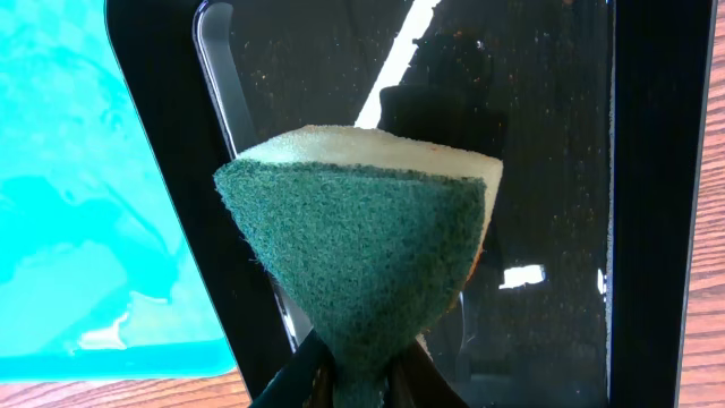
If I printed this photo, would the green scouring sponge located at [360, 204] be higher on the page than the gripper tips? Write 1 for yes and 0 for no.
1
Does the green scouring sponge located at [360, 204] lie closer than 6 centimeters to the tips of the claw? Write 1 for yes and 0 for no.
1
